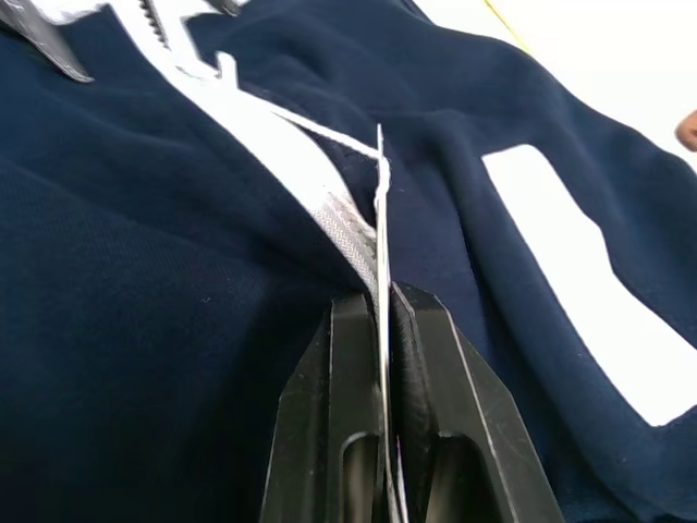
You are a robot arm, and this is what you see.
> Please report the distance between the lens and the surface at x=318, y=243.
9.9 centimetres
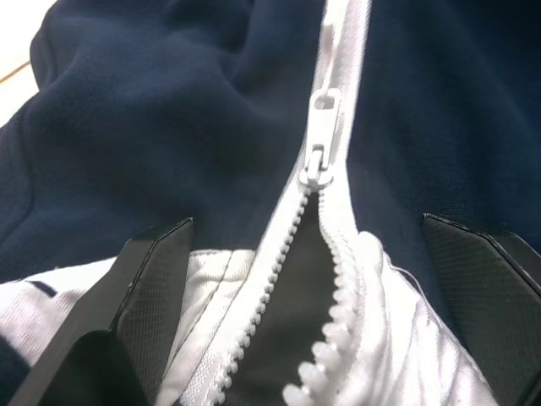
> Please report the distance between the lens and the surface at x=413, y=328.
7.9 centimetres
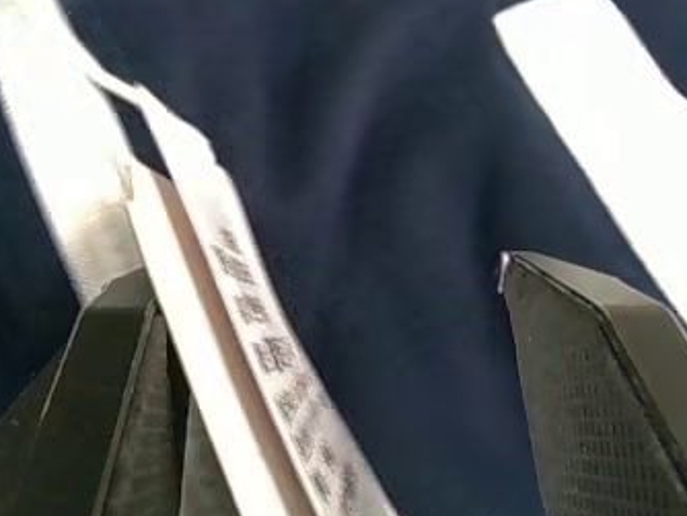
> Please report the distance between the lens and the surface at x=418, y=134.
16.1 centimetres
